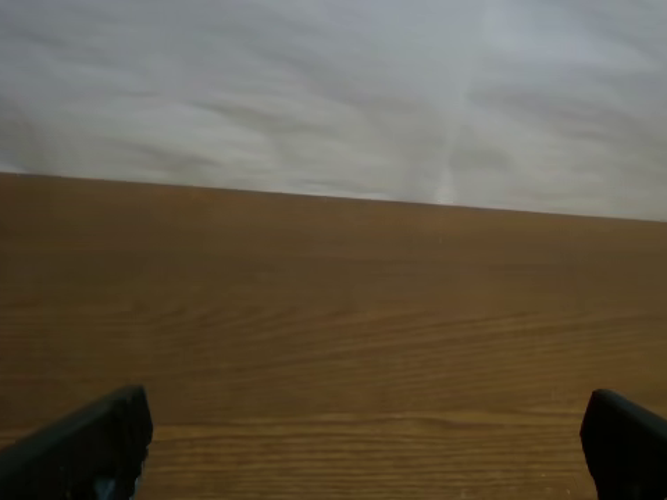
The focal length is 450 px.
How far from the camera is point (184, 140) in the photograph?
0.590 metres

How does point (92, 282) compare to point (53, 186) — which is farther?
point (53, 186)

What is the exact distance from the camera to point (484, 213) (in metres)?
0.667

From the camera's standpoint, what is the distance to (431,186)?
2.158ft

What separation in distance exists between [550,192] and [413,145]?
242mm

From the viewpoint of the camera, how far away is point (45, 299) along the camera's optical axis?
1.266 feet

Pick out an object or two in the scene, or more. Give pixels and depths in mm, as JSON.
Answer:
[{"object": "table", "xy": [371, 320], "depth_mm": 411}]

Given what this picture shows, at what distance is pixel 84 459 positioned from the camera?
0.266ft

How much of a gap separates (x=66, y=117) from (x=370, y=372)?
0.481m

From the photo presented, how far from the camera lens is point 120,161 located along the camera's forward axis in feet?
1.947

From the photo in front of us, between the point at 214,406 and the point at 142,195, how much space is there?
14.03 inches

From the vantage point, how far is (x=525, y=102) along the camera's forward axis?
60.5cm

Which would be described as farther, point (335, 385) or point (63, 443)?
point (335, 385)

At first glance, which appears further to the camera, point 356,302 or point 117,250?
point 117,250

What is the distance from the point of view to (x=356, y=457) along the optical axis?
11.27 inches

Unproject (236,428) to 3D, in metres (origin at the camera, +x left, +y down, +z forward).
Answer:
(0.062, 0.116, 0.295)

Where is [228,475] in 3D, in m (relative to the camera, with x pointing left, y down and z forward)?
(0.061, 0.132, 0.266)

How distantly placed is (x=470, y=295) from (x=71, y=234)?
419 millimetres
